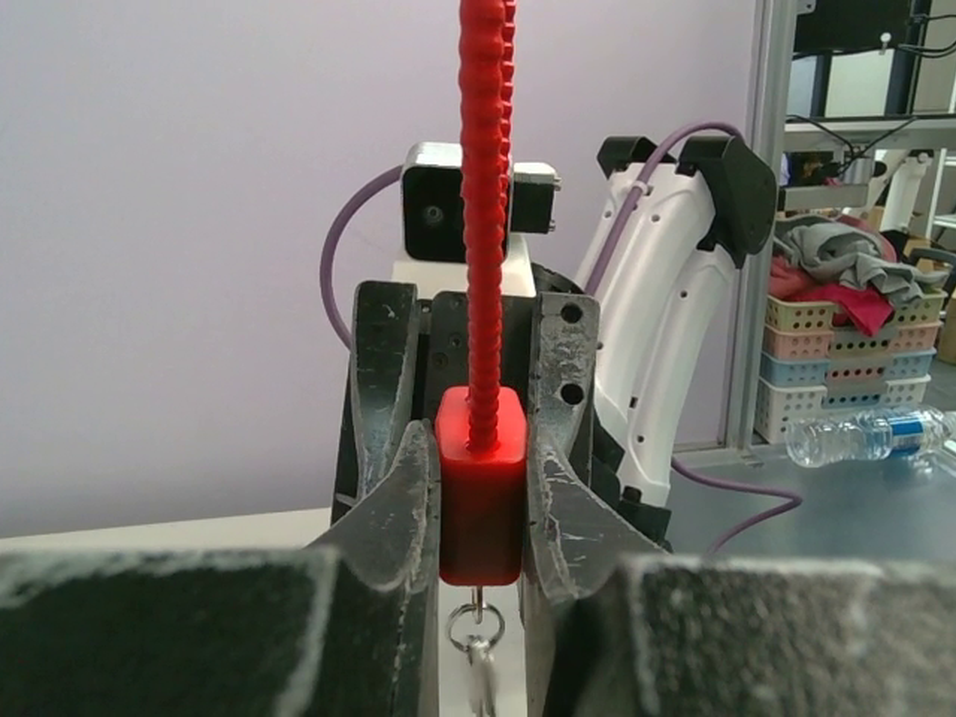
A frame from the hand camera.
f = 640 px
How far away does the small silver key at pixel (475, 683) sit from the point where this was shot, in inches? 19.3
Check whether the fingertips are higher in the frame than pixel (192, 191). no
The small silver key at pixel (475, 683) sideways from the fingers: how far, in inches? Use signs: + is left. +0.6
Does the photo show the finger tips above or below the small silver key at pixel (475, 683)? above
